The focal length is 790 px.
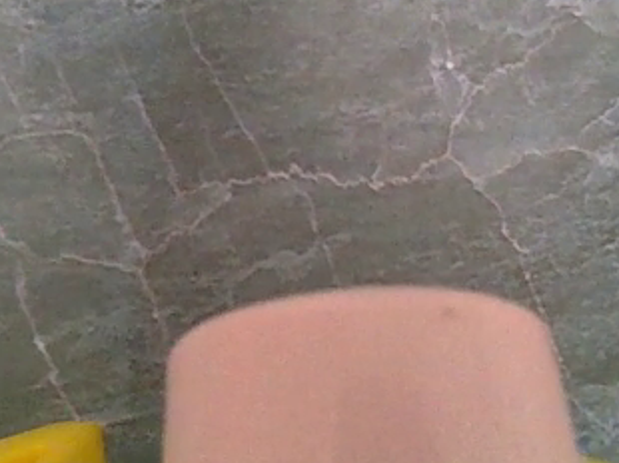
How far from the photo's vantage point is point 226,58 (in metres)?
0.091

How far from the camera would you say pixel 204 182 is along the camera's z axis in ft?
0.308

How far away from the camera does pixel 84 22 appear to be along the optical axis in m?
0.087

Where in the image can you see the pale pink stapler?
[360, 456]

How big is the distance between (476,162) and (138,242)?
4.3 centimetres

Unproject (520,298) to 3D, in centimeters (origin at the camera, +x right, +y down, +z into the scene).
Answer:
(2.7, 0.8, 10.5)

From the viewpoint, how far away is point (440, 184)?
10.0 cm

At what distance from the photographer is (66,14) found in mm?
87

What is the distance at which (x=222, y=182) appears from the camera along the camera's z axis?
94mm

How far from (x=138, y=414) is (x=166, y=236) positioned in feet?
0.076

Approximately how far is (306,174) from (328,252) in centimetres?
1.0

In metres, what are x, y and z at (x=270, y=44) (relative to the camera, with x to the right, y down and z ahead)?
(-0.005, -0.022, 0.092)

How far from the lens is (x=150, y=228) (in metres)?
0.094

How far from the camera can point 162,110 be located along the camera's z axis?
0.299 feet

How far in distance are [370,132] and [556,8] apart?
0.028 metres
